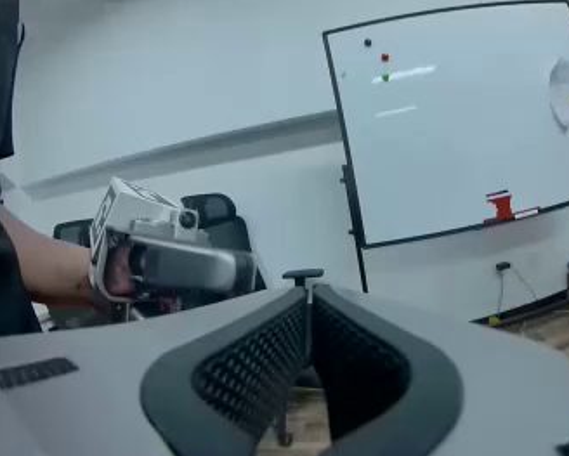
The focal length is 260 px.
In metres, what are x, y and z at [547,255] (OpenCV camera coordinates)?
(1.576, 0.280, 1.190)

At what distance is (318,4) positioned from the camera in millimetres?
1161

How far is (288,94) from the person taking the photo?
130.5cm

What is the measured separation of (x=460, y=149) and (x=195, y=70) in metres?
1.534

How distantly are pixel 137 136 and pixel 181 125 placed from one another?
0.351 m

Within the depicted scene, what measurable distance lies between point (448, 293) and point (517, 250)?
0.495 metres

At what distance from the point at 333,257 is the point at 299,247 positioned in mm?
202

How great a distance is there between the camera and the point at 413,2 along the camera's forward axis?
3.373 feet

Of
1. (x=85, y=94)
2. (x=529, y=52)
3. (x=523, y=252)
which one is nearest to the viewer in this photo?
(x=529, y=52)

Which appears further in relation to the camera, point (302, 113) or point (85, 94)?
point (85, 94)

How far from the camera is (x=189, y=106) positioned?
1452 millimetres

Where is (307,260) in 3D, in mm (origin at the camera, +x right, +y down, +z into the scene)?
(130, 189, 1514)

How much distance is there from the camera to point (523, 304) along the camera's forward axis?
128.0 centimetres

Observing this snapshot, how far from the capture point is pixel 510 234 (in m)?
1.227

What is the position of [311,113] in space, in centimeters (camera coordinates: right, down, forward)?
(13.7, -60.4, 129.3)

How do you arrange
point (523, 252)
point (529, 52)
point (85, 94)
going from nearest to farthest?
point (529, 52) < point (523, 252) < point (85, 94)

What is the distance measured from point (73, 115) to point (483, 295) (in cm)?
314.2

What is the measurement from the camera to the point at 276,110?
133.6cm

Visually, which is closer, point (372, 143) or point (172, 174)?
point (372, 143)

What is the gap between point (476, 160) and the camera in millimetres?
775

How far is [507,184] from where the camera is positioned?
755 millimetres

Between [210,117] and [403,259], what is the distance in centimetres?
137.9
